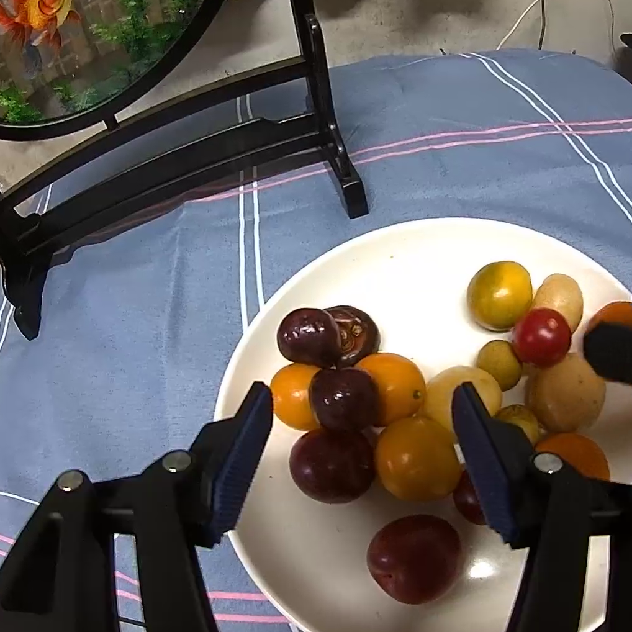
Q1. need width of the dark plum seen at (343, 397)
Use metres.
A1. Maybe 0.030 metres.

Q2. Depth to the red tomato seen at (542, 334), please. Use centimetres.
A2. I'd say 16.6 centimetres.

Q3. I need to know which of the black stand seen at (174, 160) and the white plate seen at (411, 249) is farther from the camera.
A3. The farther one is the black stand.

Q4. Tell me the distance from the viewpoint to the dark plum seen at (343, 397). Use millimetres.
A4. It's roughly 151 millimetres from the lens.

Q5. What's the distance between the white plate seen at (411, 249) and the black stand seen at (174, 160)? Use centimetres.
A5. Just about 21.4 centimetres.

